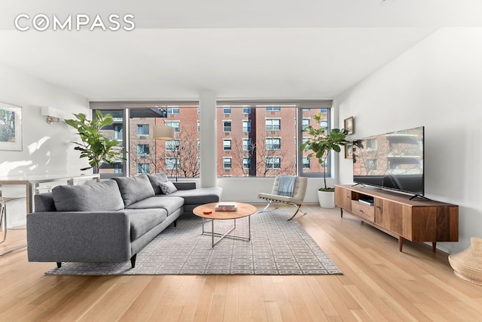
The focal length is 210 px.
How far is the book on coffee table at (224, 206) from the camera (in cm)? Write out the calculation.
Endpoints: (215, 206), (237, 206)
Physical span ≈ 32.0 cm
Span in the image = 237 - 215 = 22 px
Depth = focal length · physical span / span in the image = 210 · 32.0 / 22 = 305.5 cm
